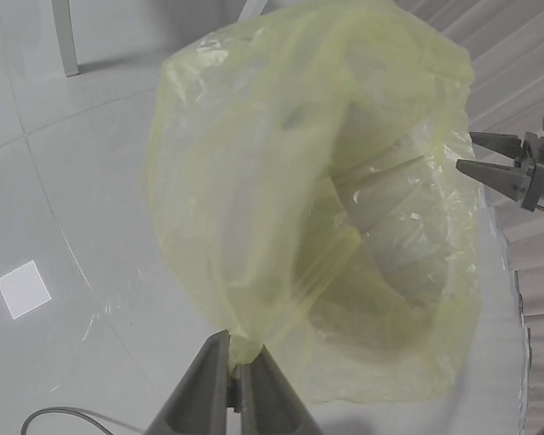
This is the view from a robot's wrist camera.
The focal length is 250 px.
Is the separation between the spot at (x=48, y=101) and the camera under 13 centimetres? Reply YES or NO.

NO.

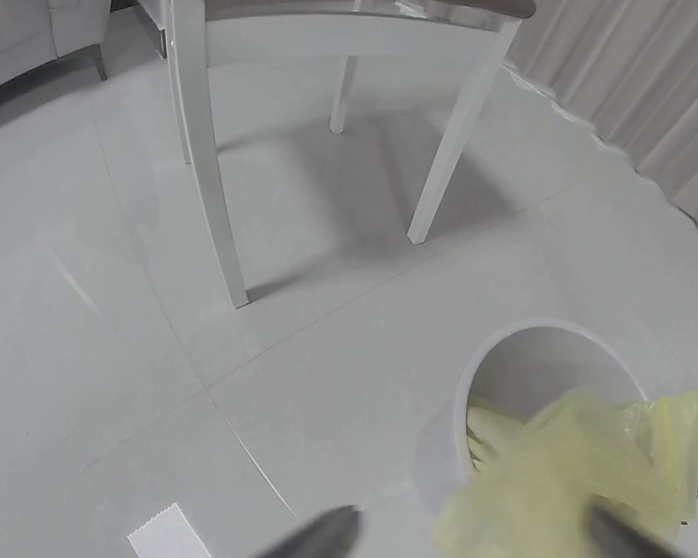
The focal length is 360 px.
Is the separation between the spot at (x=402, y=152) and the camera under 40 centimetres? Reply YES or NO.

NO.

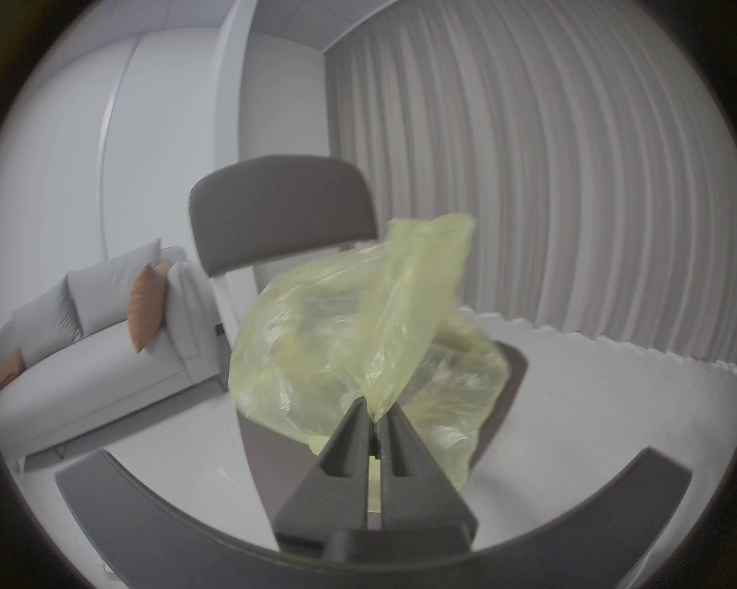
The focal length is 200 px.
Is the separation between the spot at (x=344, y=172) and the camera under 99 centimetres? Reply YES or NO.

YES.

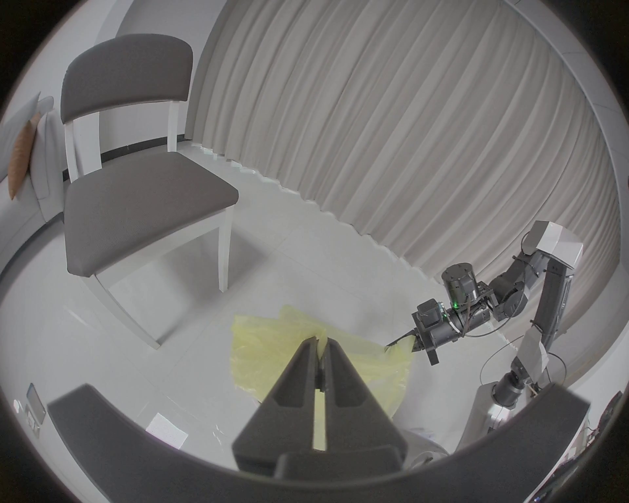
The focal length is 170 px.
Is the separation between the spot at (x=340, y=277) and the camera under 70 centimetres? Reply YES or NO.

NO.

